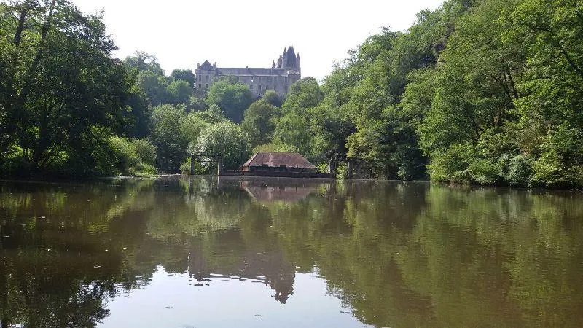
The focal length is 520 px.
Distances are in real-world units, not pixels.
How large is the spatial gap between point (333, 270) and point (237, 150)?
2404 inches

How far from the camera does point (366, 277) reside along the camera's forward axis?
7562 mm

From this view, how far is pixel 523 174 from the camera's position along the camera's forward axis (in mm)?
34781

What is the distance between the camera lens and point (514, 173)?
1380 inches

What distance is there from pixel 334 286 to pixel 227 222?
6.62 meters

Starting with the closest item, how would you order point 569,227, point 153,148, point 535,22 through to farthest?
point 569,227, point 535,22, point 153,148

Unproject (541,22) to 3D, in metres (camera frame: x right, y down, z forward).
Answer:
(13.87, -7.81, 28.92)

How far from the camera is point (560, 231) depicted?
12.6 metres

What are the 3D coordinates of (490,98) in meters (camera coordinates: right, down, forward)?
(15.01, -4.98, 39.44)

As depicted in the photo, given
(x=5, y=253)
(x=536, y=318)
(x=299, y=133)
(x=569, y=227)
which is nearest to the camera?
(x=536, y=318)

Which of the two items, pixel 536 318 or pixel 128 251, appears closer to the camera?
pixel 536 318

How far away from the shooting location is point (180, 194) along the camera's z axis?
23.9 m

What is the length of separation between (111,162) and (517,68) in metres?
31.1

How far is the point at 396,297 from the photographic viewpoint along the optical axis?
658cm

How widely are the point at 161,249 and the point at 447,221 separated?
333 inches

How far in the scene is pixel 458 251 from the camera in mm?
9750

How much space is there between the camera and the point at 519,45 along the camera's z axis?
35344 mm

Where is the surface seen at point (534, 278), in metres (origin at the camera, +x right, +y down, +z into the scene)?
(3.53, 1.67, 7.57)

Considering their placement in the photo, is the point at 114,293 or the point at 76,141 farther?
the point at 76,141

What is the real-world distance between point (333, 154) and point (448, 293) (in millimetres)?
60081

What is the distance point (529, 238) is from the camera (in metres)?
11.4

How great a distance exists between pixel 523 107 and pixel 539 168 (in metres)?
3.89

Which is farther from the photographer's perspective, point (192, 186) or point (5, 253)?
point (192, 186)
